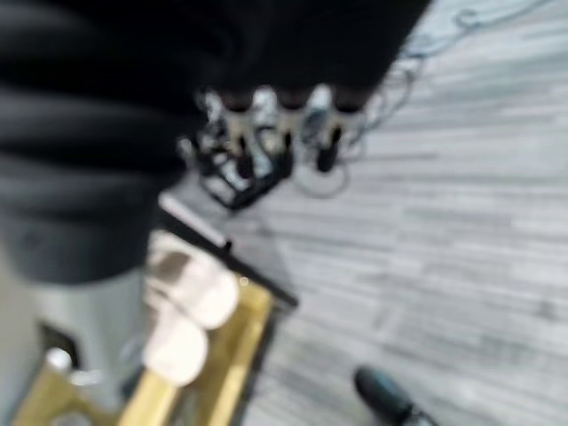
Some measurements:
Subtracting the depth of the spot at (160, 335) from that of the spot at (437, 165) gives 29.4 centimetres.
In this image, the depth of the spot at (374, 239) is roughly 77.0 centimetres.
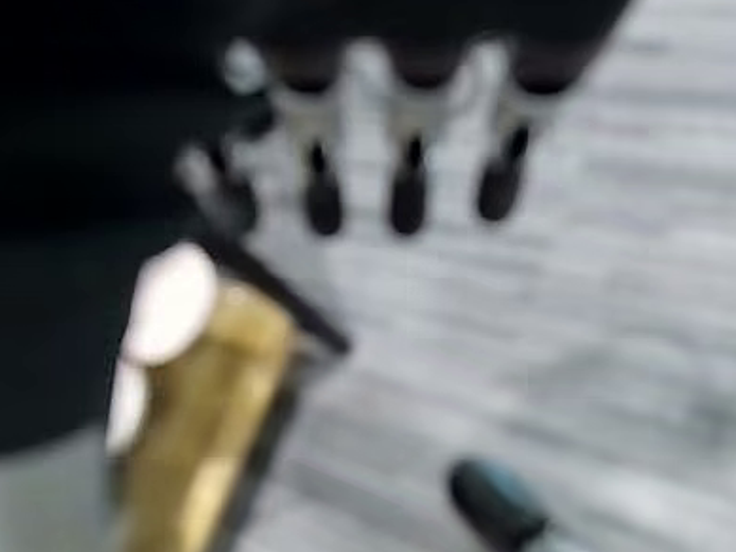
In this image, the depth of the spot at (468, 341) is roughly 74.0 centimetres.
